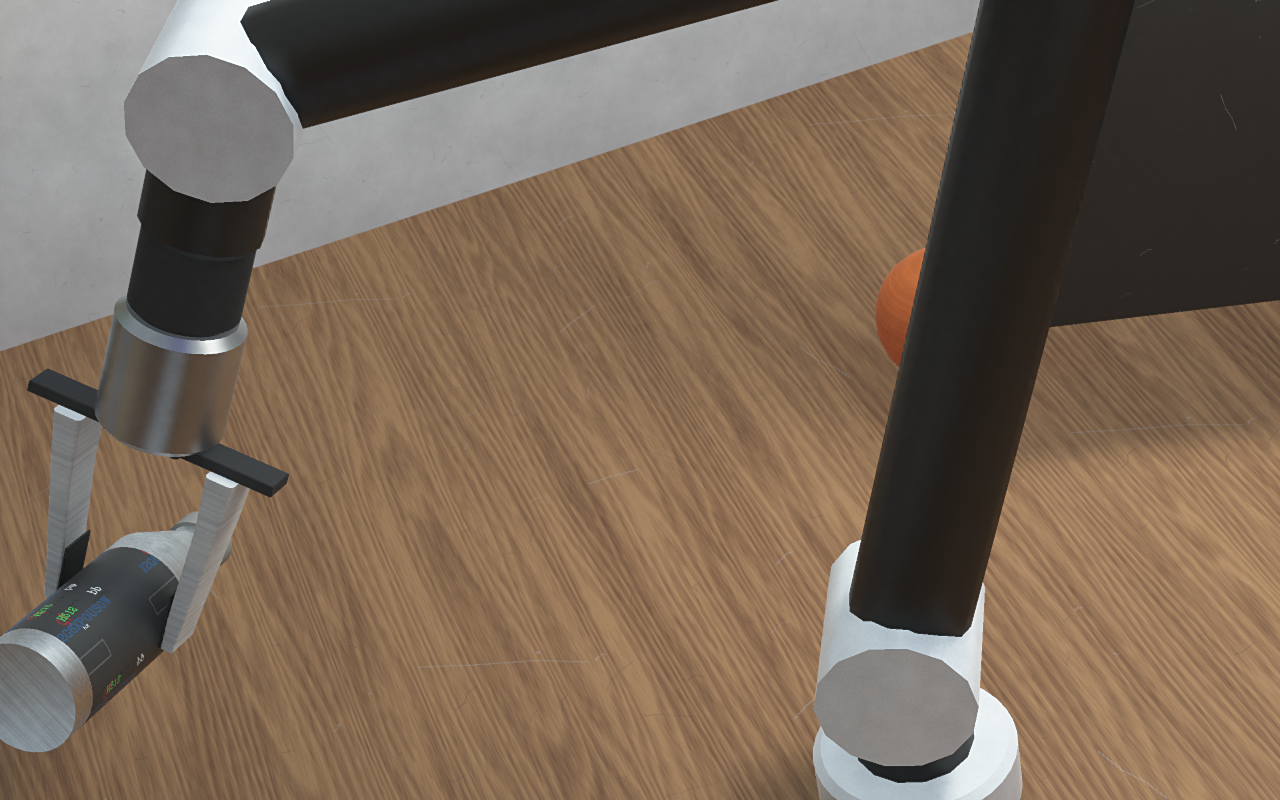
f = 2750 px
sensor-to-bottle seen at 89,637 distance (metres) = 1.2
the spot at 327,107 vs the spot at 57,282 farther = spot at 57,282
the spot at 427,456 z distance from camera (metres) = 1.6
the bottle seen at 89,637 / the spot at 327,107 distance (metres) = 0.3
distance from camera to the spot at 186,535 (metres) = 1.3
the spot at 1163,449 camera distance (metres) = 1.5
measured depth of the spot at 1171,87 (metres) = 1.3
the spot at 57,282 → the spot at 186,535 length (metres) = 0.7
